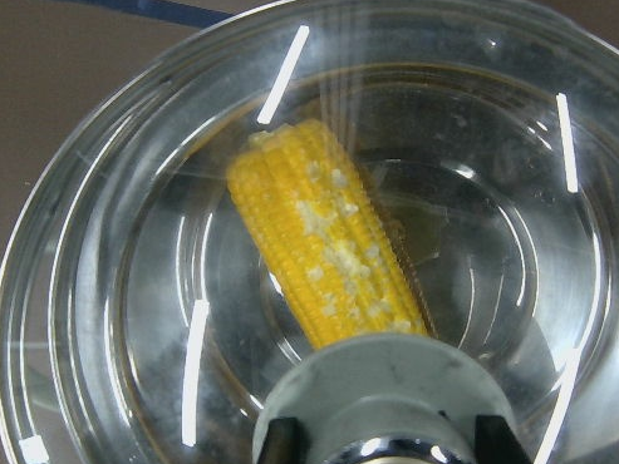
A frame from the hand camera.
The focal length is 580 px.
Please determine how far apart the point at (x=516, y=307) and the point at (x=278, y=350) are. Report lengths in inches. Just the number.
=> 4.5
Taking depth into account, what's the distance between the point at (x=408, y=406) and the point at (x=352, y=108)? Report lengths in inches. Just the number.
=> 4.6
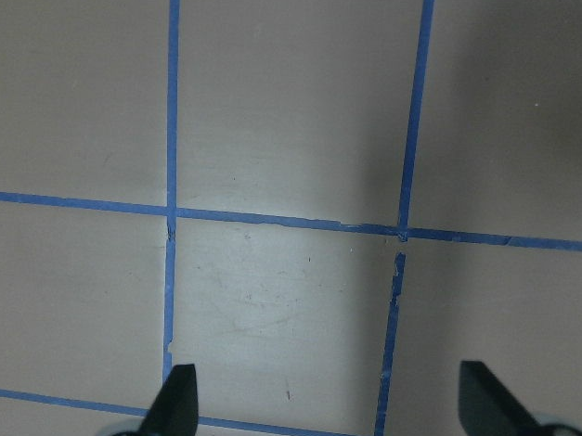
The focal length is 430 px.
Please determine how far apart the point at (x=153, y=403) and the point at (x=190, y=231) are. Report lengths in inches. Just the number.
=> 13.2
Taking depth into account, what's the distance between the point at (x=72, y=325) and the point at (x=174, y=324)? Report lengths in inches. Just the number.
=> 4.6
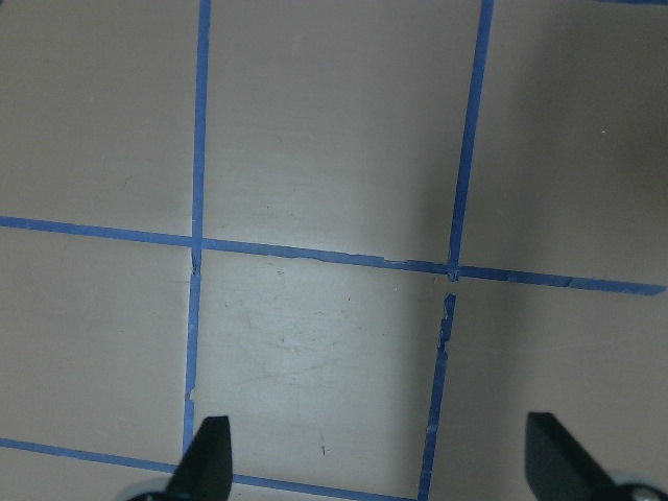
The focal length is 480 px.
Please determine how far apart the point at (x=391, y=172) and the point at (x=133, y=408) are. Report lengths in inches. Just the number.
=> 13.5
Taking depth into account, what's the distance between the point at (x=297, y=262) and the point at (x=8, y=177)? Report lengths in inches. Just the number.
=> 11.2
